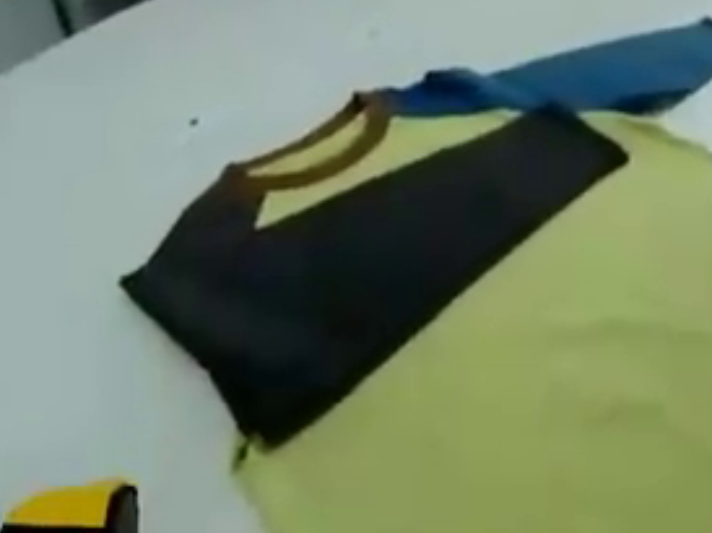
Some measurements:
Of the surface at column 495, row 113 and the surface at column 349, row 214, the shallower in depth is the surface at column 349, row 214.
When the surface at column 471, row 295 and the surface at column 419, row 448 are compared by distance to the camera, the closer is the surface at column 419, row 448.
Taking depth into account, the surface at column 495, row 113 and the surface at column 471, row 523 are 301 millimetres apart.
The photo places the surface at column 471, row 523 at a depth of 195 millimetres.
